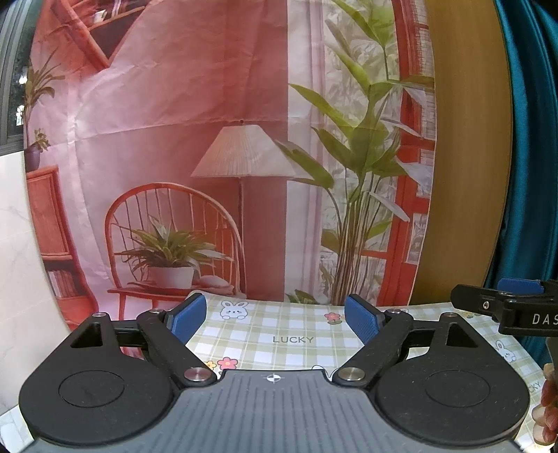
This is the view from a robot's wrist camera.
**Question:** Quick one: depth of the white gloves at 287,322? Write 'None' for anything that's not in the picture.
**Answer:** None

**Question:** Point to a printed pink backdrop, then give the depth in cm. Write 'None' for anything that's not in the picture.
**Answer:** 209,139, 57.0 centimeters

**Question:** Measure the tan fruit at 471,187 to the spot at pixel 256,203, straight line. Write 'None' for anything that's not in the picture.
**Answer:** None

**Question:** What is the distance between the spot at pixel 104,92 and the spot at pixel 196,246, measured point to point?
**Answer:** 51.1 centimeters or so.

